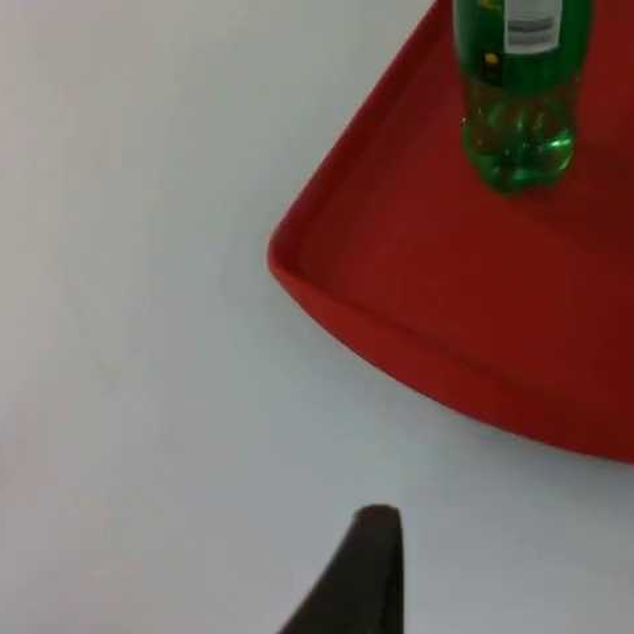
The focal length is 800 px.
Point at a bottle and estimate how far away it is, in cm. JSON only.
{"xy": [521, 49], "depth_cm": 34.8}
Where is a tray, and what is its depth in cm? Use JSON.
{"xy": [585, 316], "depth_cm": 42.9}
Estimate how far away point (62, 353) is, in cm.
45.4
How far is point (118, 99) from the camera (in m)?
0.519
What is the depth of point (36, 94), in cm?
52.8
